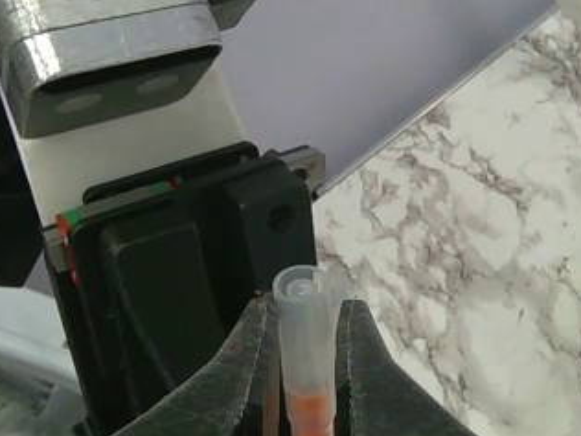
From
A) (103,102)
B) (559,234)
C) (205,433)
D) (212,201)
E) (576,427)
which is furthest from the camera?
(559,234)

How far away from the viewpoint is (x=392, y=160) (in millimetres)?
719

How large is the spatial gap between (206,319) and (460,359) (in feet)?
1.307

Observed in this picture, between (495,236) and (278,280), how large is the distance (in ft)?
1.559

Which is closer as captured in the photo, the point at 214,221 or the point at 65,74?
the point at 65,74

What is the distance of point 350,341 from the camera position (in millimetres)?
117

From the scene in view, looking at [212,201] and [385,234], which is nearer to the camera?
[212,201]

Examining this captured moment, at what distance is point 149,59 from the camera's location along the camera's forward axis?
0.482 feet

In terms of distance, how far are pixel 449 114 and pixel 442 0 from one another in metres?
0.119

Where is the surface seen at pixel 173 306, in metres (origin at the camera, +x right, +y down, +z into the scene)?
(-0.028, 0.021, 0.177)

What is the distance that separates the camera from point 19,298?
491mm

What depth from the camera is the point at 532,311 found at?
52.8 centimetres

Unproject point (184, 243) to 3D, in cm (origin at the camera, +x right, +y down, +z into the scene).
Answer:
(-2.5, 0.6, 17.6)

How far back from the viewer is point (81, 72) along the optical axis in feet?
0.462

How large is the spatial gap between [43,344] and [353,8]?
42.4cm

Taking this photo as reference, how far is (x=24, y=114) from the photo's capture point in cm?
15.5

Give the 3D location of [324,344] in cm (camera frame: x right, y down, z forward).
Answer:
(0.7, 2.6, 14.6)

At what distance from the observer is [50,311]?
1.615ft

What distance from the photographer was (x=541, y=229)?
1.853ft

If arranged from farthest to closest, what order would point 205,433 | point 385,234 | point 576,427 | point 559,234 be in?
point 385,234, point 559,234, point 576,427, point 205,433

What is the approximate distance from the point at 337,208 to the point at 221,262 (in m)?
0.536

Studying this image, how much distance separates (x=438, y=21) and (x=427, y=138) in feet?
0.422
